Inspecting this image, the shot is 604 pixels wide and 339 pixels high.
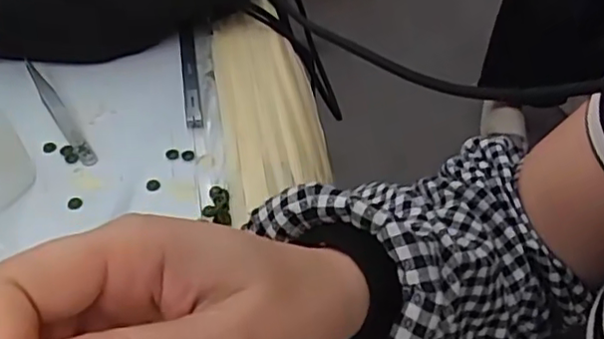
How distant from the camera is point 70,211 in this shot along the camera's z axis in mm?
362

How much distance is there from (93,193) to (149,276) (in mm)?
213

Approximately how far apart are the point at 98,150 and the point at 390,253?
0.235 m

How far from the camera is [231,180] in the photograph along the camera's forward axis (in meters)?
0.378

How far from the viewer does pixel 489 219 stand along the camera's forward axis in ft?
1.116

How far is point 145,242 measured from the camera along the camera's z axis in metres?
0.179

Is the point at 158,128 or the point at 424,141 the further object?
the point at 424,141

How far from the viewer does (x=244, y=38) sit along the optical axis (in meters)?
0.481

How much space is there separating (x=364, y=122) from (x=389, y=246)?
122.4cm

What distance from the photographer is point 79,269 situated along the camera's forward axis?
0.169 metres

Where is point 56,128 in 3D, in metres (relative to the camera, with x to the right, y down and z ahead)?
(-0.166, -0.028, 0.409)

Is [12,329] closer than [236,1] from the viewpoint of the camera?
Yes

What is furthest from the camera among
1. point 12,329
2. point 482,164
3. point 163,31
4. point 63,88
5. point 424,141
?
point 424,141

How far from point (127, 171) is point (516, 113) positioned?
1.378m

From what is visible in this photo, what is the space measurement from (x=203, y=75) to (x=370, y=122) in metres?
1.033

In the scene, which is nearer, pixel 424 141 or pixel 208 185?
pixel 208 185

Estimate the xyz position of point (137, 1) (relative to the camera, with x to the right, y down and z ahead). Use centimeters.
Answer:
(-12.8, -13.0, 46.9)

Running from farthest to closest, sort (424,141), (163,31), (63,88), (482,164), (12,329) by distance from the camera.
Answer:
(424,141) > (163,31) > (63,88) > (482,164) > (12,329)

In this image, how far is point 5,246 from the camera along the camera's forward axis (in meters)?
0.333

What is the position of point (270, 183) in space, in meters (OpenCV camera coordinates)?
(-0.019, 0.009, 0.376)

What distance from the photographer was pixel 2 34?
458 mm

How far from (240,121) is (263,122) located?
0.018 meters

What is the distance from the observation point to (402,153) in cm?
157.0
